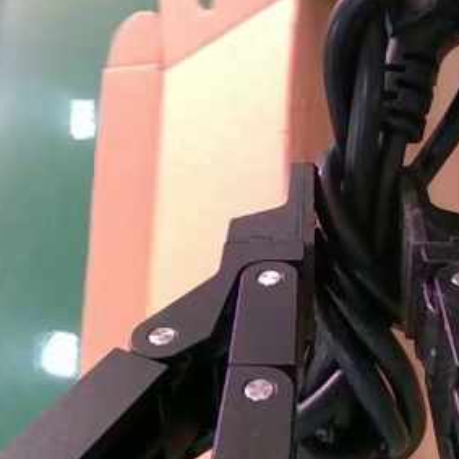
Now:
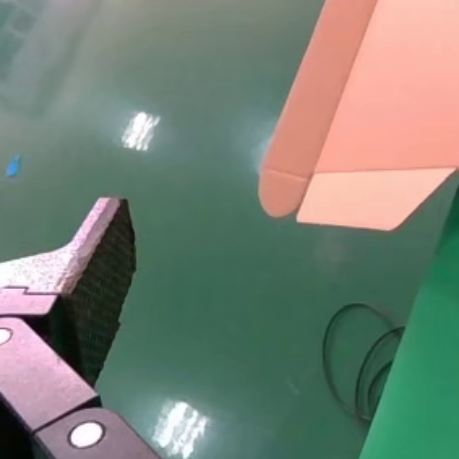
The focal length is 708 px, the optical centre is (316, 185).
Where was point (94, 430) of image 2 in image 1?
on the gripper
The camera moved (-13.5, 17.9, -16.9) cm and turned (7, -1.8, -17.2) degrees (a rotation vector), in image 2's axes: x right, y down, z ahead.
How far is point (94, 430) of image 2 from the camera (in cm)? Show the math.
In image 1: it moves with the camera, so can't triangulate
Depth ≈ 9.0 cm
